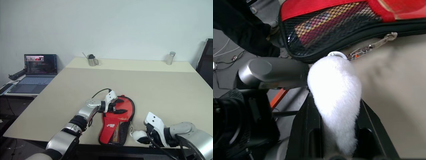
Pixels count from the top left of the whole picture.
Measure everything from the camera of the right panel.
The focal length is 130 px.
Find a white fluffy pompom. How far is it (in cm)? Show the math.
Position in the image: (336, 90)
Edge pixels: (324, 57), (356, 144)
Size in pixels = sqrt((356 - 324)^2 + (144 - 57)^2) = 93 px
Real size ≈ 4.8 cm
Distance from the camera = focal length * real size / size in pixels = 130 * 4.8 / 93 = 6.7 cm
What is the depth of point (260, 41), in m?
0.905
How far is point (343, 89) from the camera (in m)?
0.065
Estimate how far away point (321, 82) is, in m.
0.068
